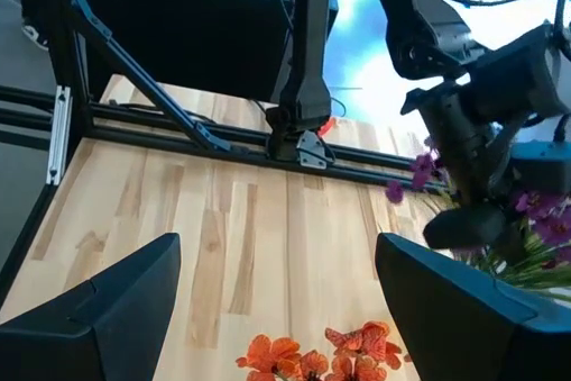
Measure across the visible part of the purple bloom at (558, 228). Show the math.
Real size ~ 2.7 cm
Edges: (553, 216), (564, 242)
Size in the image = sqrt((564 - 553)**2 + (242 - 216)**2) = 28 px
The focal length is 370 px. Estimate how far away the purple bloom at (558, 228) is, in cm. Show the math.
Depth = focal length * real size / size in the image = 370 * 2.7 / 28 = 35.7 cm
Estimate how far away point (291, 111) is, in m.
0.584
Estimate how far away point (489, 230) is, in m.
0.320
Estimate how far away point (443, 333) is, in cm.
7.7
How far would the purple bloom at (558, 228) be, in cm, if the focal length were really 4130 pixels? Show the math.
Depth = focal length * real size / size in the image = 4130 * 2.7 / 28 = 398.2 cm
